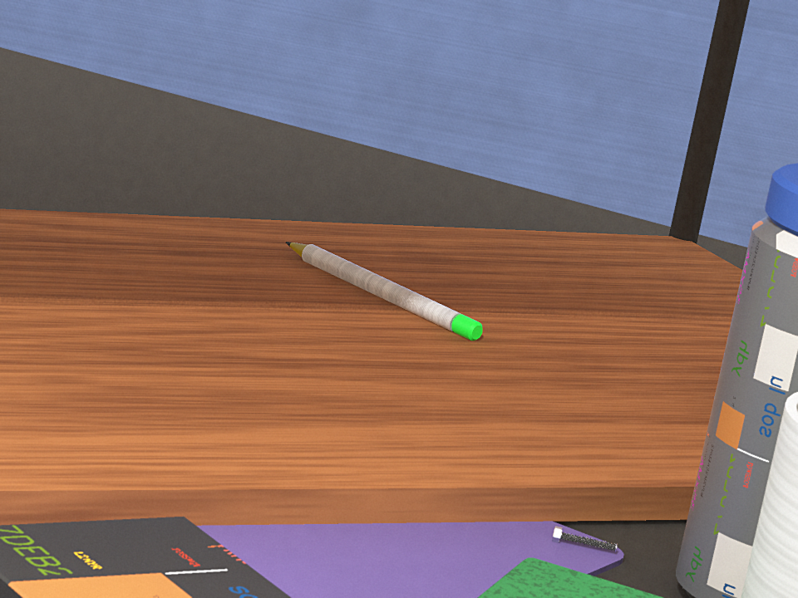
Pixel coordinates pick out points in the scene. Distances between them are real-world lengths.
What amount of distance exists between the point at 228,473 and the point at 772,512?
0.215 metres

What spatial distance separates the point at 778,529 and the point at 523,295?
0.435 meters

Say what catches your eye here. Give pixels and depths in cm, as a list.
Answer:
- pen (389, 291): 129.2 cm

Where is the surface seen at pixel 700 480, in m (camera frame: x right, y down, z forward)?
(0.096, 0.058, 1.064)

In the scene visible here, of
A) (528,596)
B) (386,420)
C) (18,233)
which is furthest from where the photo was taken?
(18,233)

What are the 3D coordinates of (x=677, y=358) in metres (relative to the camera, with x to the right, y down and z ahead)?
(0.108, 0.023, 1.296)

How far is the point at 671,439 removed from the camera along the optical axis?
1.191 m

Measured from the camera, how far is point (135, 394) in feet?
3.696

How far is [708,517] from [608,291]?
326 mm

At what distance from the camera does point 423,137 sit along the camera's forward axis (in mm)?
3608

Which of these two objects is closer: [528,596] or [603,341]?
[528,596]

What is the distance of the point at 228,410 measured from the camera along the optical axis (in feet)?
3.704

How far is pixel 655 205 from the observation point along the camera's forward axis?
3.608 m

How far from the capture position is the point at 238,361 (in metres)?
1.185

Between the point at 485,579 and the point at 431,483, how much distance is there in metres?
0.053

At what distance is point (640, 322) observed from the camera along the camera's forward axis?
4.385ft

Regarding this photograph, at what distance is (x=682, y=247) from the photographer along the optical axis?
147.1 cm

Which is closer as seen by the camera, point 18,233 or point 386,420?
point 386,420
